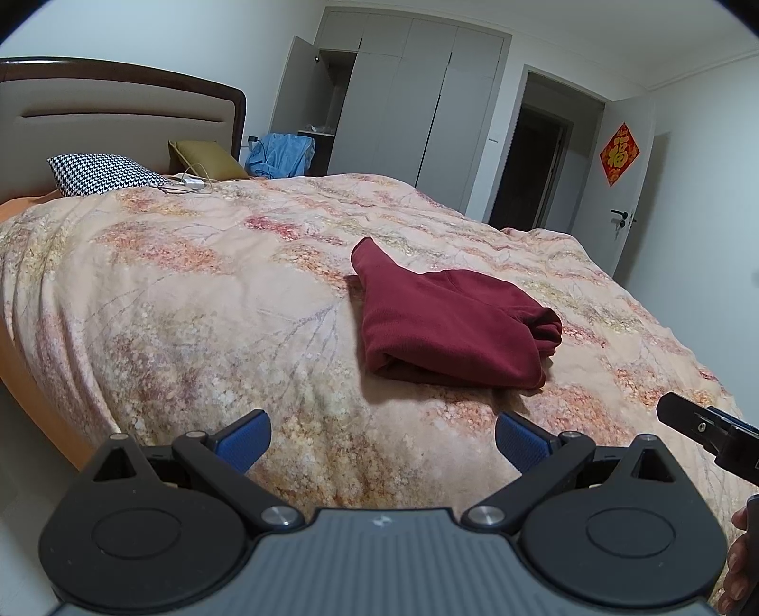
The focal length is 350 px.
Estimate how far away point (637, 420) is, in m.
0.354
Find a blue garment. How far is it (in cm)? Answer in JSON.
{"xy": [280, 155], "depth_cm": 250.5}
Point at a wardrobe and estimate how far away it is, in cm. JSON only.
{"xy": [404, 90], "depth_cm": 258.7}
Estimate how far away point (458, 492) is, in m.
0.253
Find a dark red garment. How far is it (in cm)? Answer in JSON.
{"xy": [449, 326], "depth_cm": 35.0}
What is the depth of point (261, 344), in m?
0.327
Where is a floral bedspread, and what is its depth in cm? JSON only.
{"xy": [159, 315], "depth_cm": 32.4}
